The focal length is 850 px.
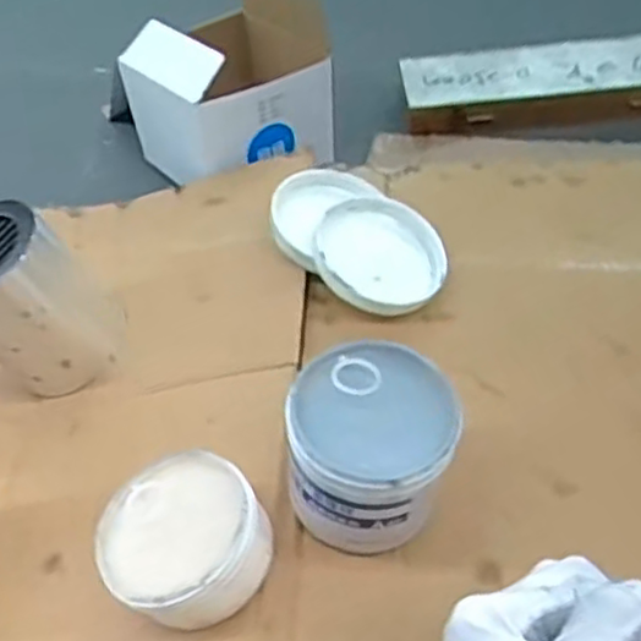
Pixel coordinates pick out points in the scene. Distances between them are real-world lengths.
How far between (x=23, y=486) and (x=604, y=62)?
0.617 m

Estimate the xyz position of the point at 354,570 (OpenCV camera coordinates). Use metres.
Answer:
(0.018, 0.133, 0.445)

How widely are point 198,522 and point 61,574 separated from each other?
0.417ft

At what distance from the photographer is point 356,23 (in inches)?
51.90

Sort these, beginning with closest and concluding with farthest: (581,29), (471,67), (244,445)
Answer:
(244,445) → (471,67) → (581,29)

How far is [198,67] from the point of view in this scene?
0.681 m

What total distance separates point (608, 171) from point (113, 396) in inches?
15.69

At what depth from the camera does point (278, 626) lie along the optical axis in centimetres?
42.3

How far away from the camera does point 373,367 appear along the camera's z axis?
430 mm

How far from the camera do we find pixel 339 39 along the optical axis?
1.341m

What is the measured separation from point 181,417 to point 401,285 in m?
0.169

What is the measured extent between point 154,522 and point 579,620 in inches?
8.84

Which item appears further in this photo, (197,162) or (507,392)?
(197,162)

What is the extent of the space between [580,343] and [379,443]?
208mm

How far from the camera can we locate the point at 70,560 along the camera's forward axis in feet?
1.644

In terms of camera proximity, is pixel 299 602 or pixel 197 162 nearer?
pixel 299 602

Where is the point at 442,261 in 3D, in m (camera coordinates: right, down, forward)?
(0.084, -0.041, 0.584)

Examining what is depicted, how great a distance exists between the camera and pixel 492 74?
31.22 inches

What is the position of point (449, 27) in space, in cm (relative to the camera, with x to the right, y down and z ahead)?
(17.9, -40.7, 118.8)

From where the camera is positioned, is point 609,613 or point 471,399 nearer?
point 609,613

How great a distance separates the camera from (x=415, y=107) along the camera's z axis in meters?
0.772

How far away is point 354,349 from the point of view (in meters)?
0.437

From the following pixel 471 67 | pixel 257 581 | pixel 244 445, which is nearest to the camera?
pixel 257 581
